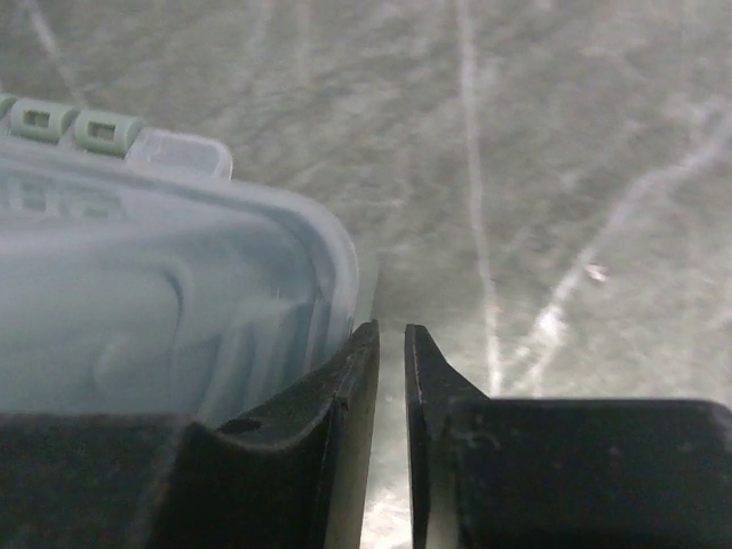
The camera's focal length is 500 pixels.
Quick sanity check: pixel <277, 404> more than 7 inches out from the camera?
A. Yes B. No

B.

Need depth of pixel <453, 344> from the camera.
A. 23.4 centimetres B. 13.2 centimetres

A.

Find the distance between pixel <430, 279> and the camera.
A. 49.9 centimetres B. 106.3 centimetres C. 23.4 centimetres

C.

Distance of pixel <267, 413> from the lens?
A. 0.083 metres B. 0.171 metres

A.

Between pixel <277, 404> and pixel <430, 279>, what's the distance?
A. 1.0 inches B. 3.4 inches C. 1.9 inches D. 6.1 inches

D.

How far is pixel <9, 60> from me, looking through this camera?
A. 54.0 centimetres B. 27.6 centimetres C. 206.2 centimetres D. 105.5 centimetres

B.

